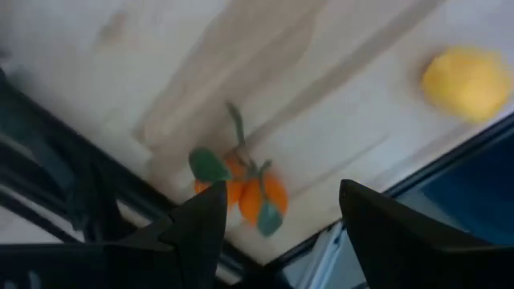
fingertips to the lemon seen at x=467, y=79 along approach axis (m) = 0.088
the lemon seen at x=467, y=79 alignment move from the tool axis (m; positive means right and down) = (0.134, -0.038)
